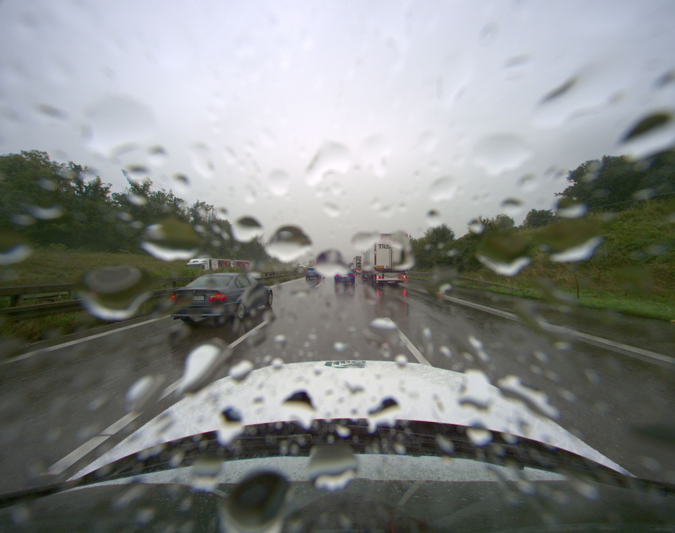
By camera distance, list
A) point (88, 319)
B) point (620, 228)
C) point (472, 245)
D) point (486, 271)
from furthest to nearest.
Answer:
point (472, 245) → point (486, 271) → point (620, 228) → point (88, 319)

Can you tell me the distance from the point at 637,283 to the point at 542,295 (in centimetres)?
367

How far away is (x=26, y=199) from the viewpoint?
39.7 m

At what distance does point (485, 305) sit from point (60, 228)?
196ft

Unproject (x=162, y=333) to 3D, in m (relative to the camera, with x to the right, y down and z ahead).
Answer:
(-4.36, 1.63, 6.13)

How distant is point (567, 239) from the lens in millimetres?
17709

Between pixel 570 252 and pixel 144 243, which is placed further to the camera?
pixel 144 243

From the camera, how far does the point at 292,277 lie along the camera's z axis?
106 feet

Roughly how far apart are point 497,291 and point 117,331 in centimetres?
1669

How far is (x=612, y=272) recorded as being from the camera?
12186 mm

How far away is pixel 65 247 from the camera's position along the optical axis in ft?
123

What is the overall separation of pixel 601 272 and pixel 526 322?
10375 mm

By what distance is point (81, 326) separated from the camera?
667 cm

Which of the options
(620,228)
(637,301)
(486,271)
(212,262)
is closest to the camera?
(637,301)

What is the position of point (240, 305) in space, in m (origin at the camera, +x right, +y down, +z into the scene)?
(-2.84, 1.11, 7.04)

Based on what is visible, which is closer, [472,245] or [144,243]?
[472,245]

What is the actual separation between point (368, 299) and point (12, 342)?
16.9 metres

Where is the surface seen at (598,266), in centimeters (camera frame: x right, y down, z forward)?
(1332, 8, 1314)

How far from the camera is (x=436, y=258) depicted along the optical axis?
110 feet

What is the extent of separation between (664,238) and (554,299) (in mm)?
5908

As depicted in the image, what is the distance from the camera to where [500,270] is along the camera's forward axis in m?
20.8

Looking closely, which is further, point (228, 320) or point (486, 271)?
point (486, 271)

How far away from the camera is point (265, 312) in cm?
889
